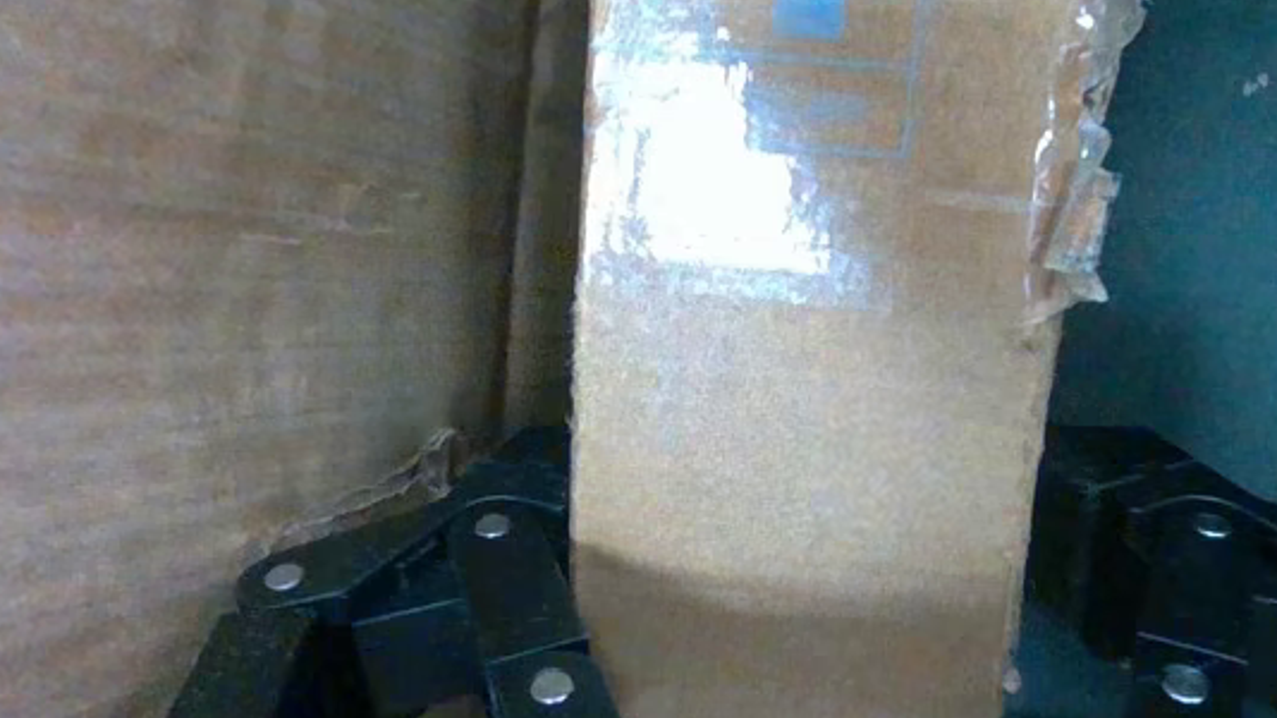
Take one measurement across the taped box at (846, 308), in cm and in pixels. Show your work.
Actual size ≈ 5.4 cm
Opposite edges: (577, 297), (1059, 318)
Apparent size = √((1059 − 577)² + (318 − 297)²) = 482 px
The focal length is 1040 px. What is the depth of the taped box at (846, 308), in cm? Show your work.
Depth = focal length × actual size ÷ apparent size = 1040 × 5.4 ÷ 482 = 11.7 cm
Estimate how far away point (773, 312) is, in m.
0.118
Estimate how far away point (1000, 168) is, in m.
0.114
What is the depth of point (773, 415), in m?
0.120
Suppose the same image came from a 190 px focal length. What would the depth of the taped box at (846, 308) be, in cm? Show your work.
Depth = focal length × actual size ÷ apparent size = 190 × 5.4 ÷ 482 = 2.1 cm
